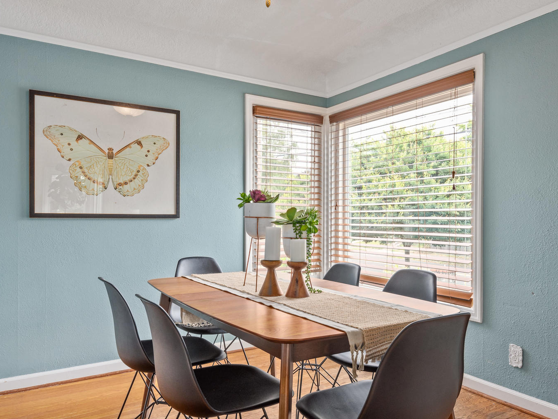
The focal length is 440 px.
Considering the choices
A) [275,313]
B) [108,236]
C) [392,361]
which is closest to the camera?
[392,361]

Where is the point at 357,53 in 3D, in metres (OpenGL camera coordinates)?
(0.65, 1.29, -3.67)

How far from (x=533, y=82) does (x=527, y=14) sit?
15.8 inches

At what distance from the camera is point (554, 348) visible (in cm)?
242

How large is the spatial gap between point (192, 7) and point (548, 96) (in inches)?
89.1

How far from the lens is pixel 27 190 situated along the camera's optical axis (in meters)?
3.03

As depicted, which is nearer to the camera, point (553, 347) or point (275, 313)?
point (275, 313)

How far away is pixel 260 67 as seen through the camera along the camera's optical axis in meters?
3.90

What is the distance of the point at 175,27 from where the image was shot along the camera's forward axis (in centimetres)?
327

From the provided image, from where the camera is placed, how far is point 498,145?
108 inches

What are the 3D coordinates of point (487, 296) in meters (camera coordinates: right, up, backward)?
(1.34, -0.56, -2.79)

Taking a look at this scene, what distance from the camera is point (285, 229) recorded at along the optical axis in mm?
2171

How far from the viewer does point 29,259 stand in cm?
303

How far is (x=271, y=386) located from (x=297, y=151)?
274 cm

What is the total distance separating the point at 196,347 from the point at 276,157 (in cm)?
218

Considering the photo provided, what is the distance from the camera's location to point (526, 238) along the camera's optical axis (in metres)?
2.58

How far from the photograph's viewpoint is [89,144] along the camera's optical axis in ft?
10.5

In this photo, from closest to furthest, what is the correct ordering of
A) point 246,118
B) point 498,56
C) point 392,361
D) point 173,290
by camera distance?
point 392,361, point 173,290, point 498,56, point 246,118

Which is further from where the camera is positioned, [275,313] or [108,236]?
[108,236]

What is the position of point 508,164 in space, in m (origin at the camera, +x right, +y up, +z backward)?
(1.42, 0.28, -2.69)

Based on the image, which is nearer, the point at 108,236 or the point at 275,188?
the point at 108,236

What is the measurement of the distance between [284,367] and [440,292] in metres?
2.03

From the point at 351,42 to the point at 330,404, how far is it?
279 cm
